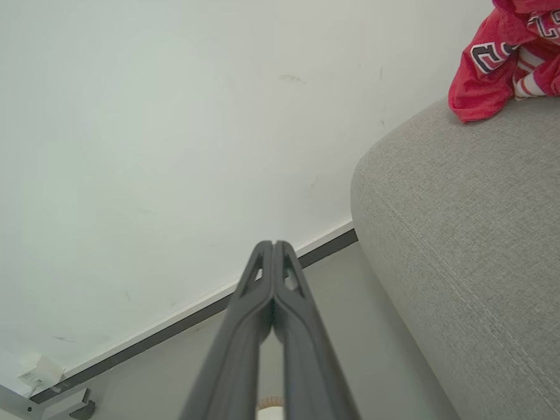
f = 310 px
Input: Is the point at (362, 385) more in the foreground than the point at (547, 168)?
Output: No
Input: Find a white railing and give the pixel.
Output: Can't see any white railing
Input: Locate the seat and estimate the distance from the camera (centimetres).
Output: (517, 244), 21 centimetres
